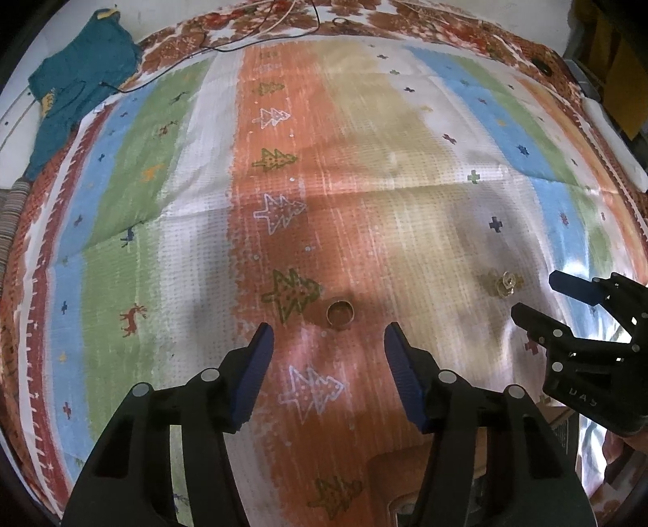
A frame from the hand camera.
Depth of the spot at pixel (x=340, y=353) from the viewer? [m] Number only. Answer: 0.156
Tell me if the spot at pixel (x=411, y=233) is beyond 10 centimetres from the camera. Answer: Yes.
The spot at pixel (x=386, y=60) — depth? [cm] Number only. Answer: 30.3
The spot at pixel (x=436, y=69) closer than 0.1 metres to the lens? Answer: No.
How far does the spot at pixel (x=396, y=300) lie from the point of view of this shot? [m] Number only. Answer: 0.172
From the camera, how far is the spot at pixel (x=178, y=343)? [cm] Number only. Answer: 15.0
